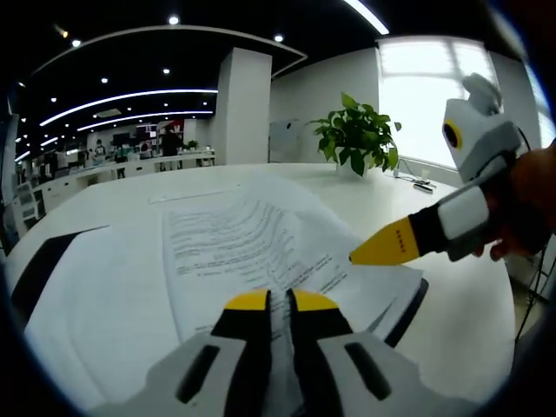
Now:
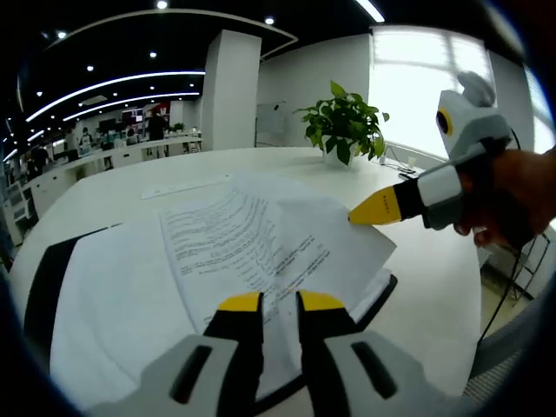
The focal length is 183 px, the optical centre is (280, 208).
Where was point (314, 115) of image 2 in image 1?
[327, 128]
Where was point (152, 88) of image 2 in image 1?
[166, 105]
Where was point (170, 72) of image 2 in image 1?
[184, 89]
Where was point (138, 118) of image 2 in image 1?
[152, 134]
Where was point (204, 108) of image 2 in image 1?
[217, 126]
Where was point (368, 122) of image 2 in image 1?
[381, 133]
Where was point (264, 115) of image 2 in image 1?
[277, 133]
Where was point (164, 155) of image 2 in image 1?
[177, 169]
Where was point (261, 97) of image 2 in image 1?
[273, 115]
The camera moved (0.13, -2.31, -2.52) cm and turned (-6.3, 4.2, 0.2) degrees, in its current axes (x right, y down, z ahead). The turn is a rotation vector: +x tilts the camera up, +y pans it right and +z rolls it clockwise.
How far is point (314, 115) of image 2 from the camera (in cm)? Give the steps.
In image 1: (327, 128)
Lens distortion: too large to triangulate
Depth by eye: about 72.0 cm
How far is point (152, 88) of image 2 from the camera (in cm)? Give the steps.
In image 1: (166, 105)
Lens distortion: too large to triangulate
Depth by eye: about 398.2 cm
